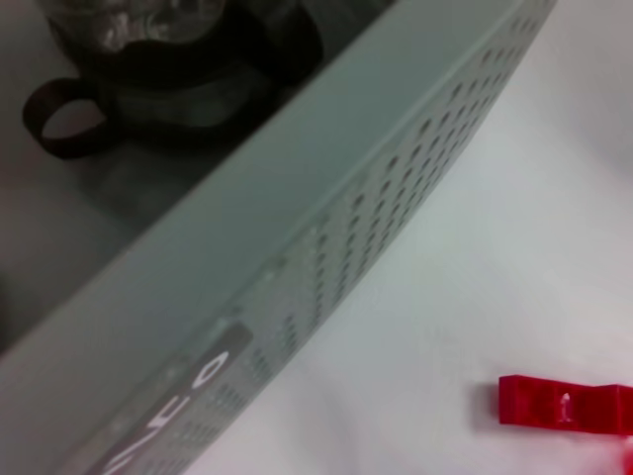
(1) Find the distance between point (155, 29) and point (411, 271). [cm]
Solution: About 11.6 centimeters.
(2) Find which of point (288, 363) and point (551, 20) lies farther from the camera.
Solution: Point (551, 20).
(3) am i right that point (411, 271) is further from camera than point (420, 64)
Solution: Yes.
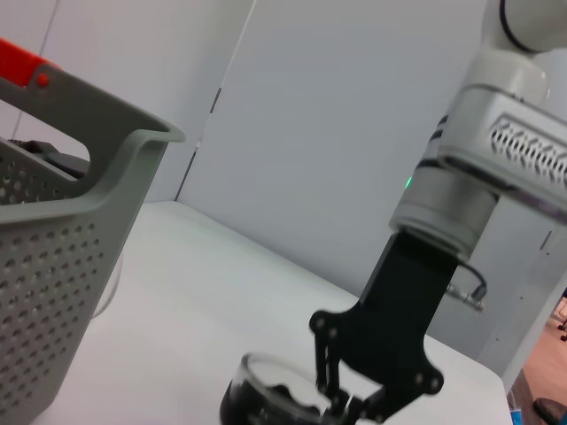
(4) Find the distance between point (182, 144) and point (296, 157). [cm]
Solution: About 18.5 centimeters.
